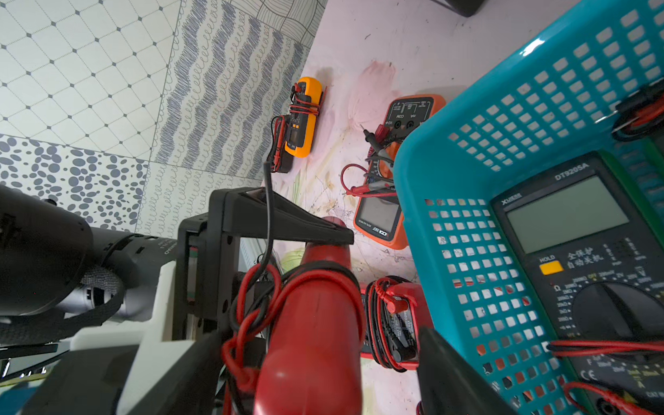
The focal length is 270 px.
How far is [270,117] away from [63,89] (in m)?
0.40

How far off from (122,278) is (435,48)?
394 mm

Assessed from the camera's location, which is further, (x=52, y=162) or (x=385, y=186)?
(x=52, y=162)

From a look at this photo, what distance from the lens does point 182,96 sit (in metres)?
0.55

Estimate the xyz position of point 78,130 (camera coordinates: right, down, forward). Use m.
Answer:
(-0.506, -0.143, 0.495)

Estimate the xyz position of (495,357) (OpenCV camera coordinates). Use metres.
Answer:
(0.114, 0.098, 0.204)

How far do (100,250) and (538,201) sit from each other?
32.0 centimetres

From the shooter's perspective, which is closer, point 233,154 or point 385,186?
point 385,186

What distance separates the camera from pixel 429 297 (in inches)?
8.40

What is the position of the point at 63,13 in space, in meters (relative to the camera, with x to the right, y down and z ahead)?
(-0.441, -0.295, 0.396)

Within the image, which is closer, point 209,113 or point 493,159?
point 493,159

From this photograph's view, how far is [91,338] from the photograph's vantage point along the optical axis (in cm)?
9.4

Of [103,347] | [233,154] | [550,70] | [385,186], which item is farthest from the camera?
[233,154]

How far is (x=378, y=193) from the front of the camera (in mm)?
340

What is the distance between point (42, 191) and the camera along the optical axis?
525 millimetres

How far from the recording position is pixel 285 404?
7.8cm

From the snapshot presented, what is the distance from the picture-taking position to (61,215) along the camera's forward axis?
13.4cm

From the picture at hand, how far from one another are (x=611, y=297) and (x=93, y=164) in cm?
79.1

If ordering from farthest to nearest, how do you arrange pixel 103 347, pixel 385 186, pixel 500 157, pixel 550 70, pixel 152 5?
pixel 152 5 → pixel 385 186 → pixel 500 157 → pixel 550 70 → pixel 103 347

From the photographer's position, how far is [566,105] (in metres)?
0.20

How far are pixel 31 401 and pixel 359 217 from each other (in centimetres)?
31.4

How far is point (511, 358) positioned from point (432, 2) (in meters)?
0.38

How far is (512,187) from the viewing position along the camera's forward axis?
0.25 m
